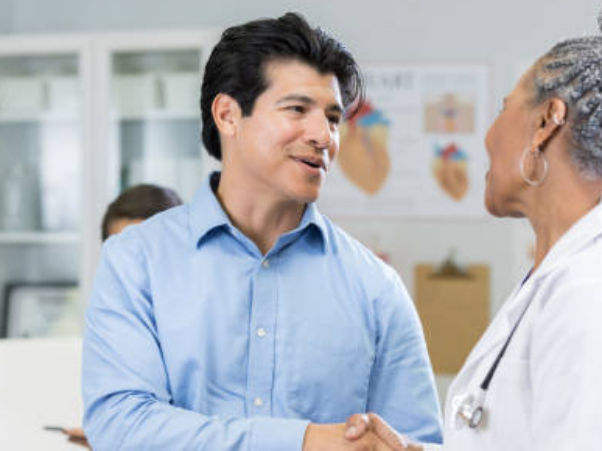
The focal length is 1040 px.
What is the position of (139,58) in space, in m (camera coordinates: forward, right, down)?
(3.68, -0.57, -0.59)

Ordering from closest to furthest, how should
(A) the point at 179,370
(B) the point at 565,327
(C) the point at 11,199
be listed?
(B) the point at 565,327
(A) the point at 179,370
(C) the point at 11,199

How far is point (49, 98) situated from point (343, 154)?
1.09 meters

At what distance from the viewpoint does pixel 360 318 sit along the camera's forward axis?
1.51m

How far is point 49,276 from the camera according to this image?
3830mm

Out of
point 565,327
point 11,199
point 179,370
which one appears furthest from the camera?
point 11,199

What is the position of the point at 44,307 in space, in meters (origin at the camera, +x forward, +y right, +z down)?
(3.74, -0.93, 0.30)

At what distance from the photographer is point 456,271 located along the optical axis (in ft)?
12.4

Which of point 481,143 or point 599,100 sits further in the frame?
point 481,143

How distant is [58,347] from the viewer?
2452mm

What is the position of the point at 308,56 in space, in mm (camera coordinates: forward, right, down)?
(1552, 11, -251)

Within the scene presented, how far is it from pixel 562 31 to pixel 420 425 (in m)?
2.55

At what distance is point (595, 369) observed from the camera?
0.99 metres

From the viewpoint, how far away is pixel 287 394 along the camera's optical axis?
4.75 feet

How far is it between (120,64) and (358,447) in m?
2.59

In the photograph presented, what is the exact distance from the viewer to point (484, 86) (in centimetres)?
376

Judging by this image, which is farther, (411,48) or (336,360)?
(411,48)

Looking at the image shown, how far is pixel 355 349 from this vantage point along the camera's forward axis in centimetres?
149

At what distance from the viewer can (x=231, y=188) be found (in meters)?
1.59

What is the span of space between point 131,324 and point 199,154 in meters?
2.27

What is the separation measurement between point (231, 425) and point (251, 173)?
39 cm

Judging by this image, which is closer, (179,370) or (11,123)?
(179,370)

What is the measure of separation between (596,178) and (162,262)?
2.07 feet
